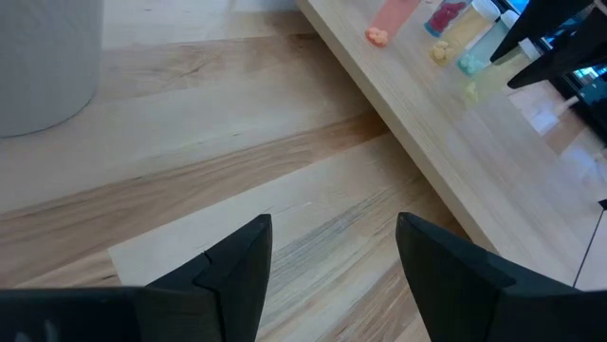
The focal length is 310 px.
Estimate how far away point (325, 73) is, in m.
0.30
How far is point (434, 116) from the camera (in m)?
0.26
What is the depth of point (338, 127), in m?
0.27
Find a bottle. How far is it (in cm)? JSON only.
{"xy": [479, 17], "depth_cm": 26.8}
